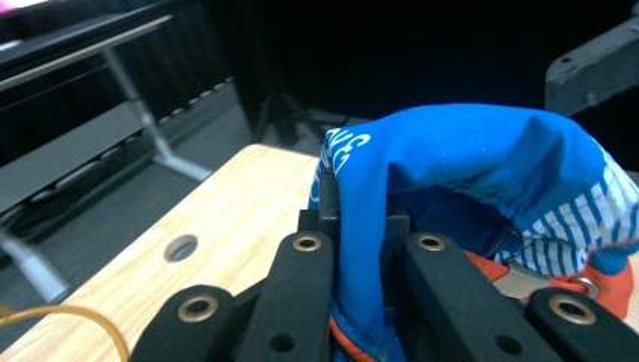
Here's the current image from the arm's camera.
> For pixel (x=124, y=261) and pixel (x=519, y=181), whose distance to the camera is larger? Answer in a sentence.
As for pixel (x=124, y=261) and pixel (x=519, y=181), the farther away is pixel (x=124, y=261).
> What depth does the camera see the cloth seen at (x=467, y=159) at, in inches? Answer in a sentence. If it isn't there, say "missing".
The depth of the cloth seen at (x=467, y=159) is 3.2 in.
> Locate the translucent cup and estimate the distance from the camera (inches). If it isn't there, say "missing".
missing
